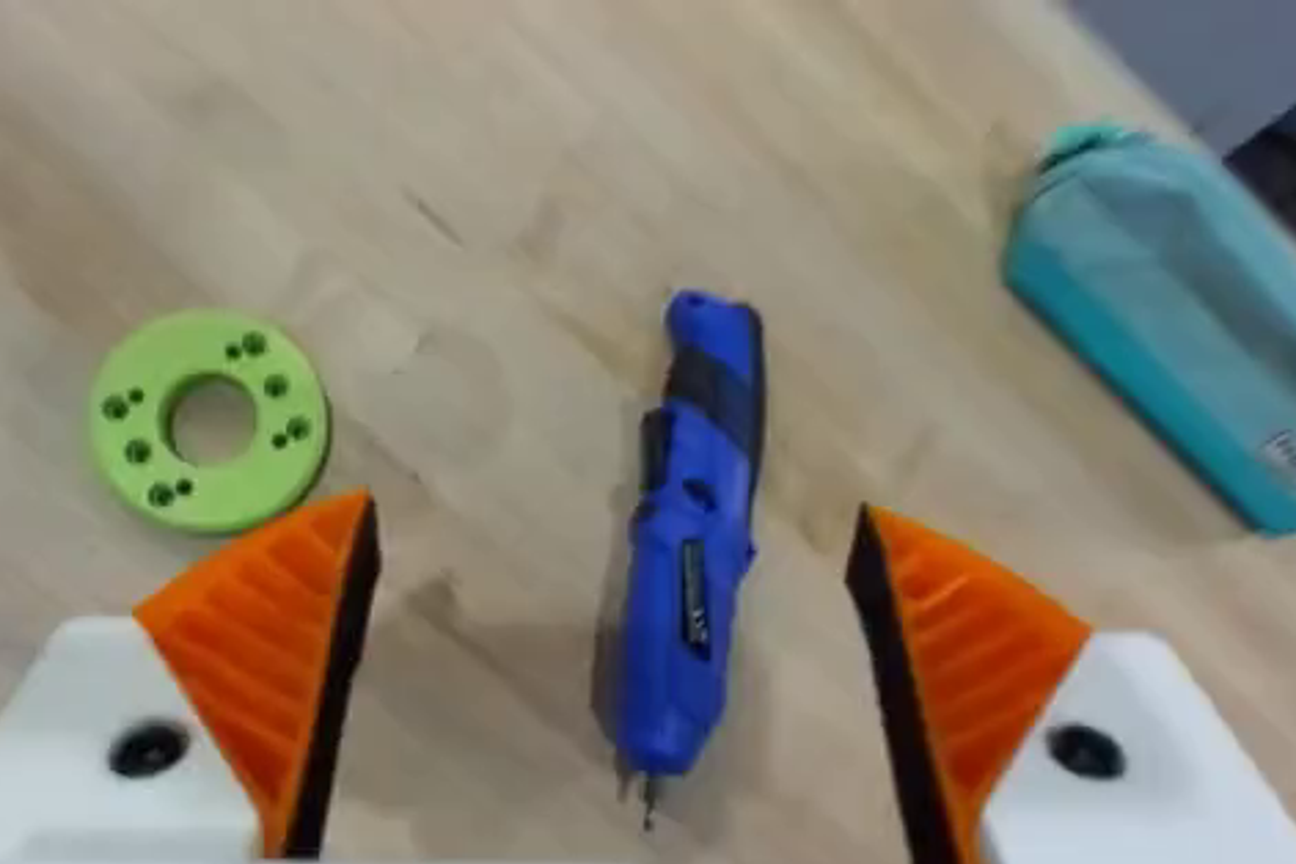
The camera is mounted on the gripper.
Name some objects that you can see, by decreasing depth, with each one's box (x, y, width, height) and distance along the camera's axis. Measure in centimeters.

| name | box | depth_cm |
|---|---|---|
| blue electric screwdriver | [616, 292, 149, 536] | 38.3 |
| green plastic ring | [88, 311, 242, 223] | 37.4 |

